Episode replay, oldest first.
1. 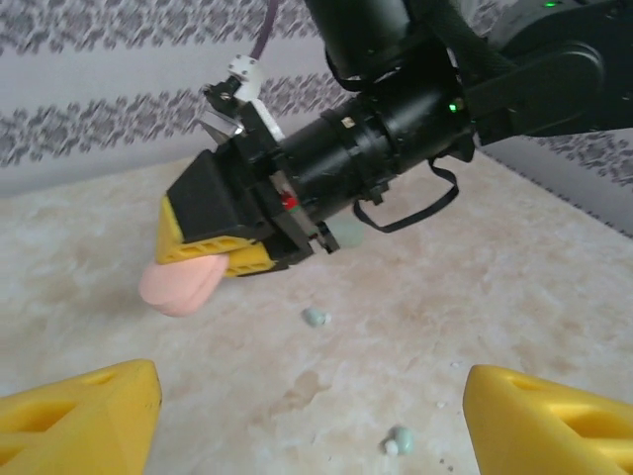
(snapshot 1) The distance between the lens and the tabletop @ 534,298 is 48.7 cm.
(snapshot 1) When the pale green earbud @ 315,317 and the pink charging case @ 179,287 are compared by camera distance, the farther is the pale green earbud.
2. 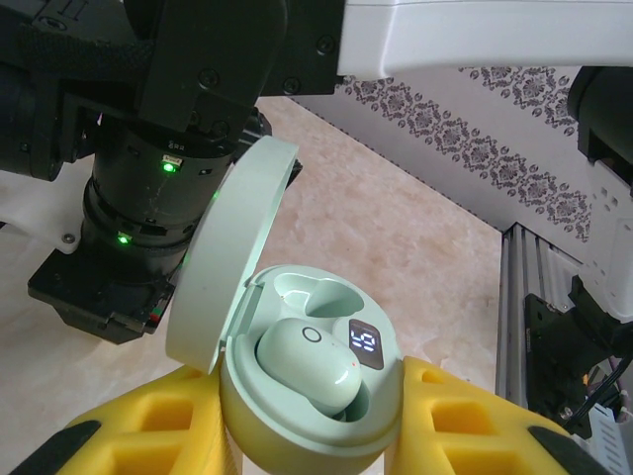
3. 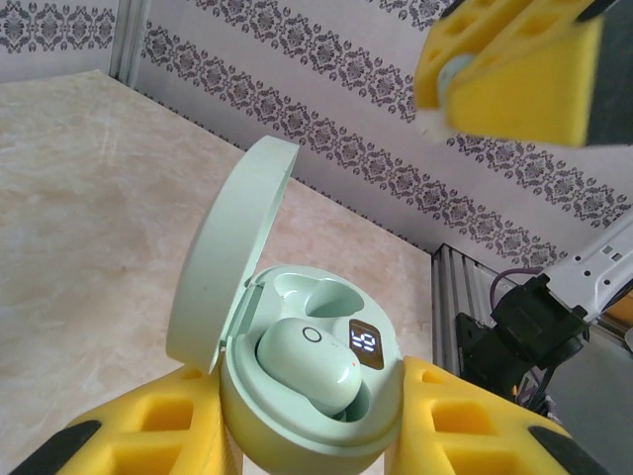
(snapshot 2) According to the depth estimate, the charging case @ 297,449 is 6.5 cm from the camera.
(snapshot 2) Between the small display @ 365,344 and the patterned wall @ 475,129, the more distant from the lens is the patterned wall.
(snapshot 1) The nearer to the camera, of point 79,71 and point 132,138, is point 79,71.
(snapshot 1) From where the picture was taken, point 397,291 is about 46.8 cm away.
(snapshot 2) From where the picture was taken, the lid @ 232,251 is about 6.9 cm away.
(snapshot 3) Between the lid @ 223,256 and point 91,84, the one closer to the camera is the lid @ 223,256.
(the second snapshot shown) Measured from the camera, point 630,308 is 34.4 cm away.
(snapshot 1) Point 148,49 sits 51.9 cm from the camera.
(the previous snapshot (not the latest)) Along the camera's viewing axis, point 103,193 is 17.4 cm out.
